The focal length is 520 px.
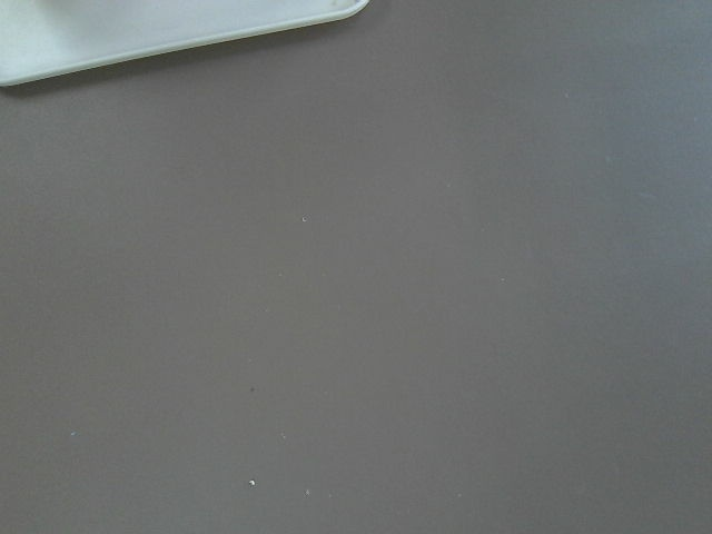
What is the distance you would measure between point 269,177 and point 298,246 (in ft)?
0.177

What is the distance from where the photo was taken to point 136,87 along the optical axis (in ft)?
1.233

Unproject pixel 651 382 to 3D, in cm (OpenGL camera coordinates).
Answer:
(20.3, -7.7, -35.5)

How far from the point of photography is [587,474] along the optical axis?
34.9 centimetres

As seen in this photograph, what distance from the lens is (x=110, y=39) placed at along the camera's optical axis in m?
0.374

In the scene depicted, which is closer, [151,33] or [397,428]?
[397,428]

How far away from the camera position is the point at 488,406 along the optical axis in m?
0.353

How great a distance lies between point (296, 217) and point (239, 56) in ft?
0.418

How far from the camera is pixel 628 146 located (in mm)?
372

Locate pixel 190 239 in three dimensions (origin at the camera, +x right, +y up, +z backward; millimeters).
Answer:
(-117, 21, -365)

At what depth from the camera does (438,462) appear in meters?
0.350

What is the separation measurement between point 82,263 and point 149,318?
0.062 metres

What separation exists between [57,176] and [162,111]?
0.088 meters

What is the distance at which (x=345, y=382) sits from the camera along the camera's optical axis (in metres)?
0.355

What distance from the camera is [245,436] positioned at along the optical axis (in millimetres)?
351

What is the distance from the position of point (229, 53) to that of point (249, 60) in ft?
0.051

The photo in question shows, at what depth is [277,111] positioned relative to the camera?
374mm

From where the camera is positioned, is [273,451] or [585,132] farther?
[585,132]

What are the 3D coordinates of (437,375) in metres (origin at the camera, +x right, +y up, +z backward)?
(0.056, -0.072, -0.355)

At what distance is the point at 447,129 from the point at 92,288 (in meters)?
0.275
